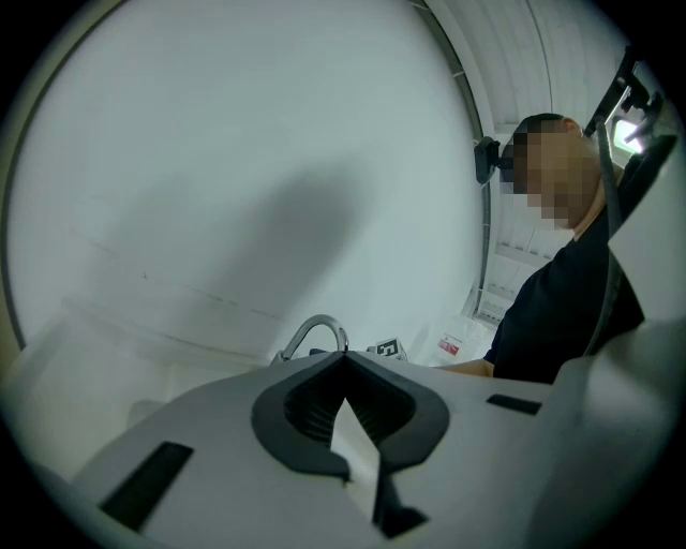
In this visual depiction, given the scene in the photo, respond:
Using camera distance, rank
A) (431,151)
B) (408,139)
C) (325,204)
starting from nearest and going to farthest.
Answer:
(325,204), (408,139), (431,151)

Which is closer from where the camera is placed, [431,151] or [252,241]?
[252,241]

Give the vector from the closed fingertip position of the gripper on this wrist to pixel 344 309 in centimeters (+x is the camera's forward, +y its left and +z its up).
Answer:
(43.2, 0.7, -7.4)

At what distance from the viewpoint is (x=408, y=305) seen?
0.856 meters

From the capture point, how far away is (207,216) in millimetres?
240

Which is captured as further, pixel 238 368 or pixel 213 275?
pixel 238 368

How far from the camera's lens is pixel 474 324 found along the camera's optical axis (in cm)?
85.3

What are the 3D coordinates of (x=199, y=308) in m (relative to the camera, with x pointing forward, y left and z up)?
(0.277, 0.313, -0.078)

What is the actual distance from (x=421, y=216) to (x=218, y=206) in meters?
0.744

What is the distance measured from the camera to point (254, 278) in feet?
1.112

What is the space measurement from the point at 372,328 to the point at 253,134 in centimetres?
75.2

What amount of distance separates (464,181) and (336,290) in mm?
1307

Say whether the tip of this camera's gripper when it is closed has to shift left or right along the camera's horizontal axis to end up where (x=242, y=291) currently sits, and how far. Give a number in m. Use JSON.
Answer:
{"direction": "left", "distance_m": 0.238}

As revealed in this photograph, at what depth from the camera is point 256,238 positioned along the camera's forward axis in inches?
12.39

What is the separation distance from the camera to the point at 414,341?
1136 millimetres

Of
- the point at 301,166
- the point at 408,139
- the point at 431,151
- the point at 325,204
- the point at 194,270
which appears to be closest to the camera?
the point at 194,270

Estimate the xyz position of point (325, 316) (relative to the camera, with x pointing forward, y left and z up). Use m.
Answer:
(0.344, 0.042, -0.098)

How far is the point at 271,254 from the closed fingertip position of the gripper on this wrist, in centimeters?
30.7

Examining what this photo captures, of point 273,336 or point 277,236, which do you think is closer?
point 277,236

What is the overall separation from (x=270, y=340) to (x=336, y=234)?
34.7 centimetres

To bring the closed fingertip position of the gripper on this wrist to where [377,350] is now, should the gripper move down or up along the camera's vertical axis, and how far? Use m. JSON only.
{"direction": "down", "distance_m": 0.137}

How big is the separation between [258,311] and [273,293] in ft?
0.197

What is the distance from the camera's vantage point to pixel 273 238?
1.109 feet

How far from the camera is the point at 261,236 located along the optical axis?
1.045 ft

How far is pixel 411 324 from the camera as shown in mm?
971

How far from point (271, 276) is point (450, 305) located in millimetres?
1903

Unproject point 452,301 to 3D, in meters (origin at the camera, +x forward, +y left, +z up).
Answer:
(1.649, -1.250, -0.343)
